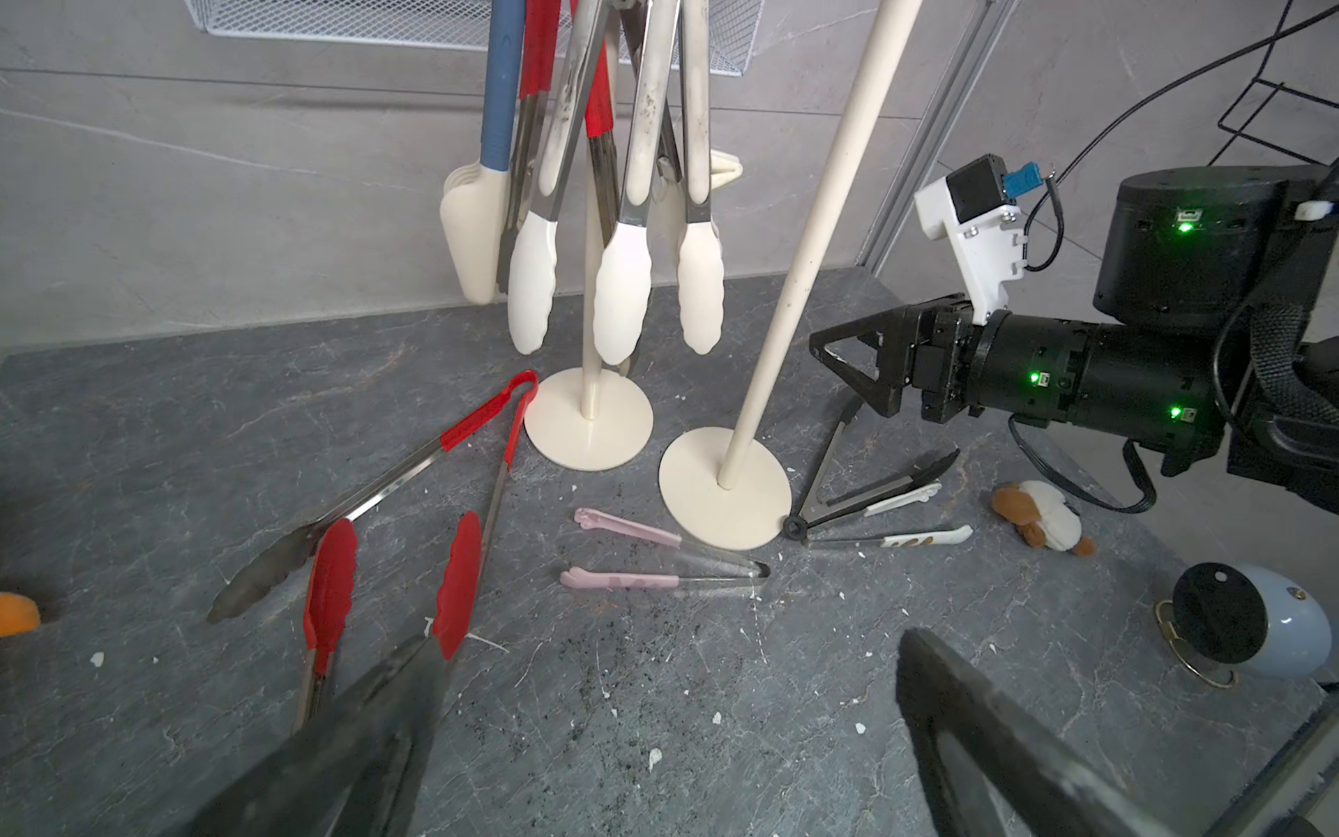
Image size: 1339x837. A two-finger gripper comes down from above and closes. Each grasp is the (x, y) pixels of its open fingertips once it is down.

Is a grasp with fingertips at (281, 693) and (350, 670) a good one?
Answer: No

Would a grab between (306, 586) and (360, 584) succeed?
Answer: Yes

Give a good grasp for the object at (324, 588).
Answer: [[301, 612], [354, 605]]

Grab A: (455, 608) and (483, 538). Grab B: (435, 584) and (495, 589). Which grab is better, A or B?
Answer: B

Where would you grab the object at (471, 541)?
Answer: [[440, 577], [494, 580]]

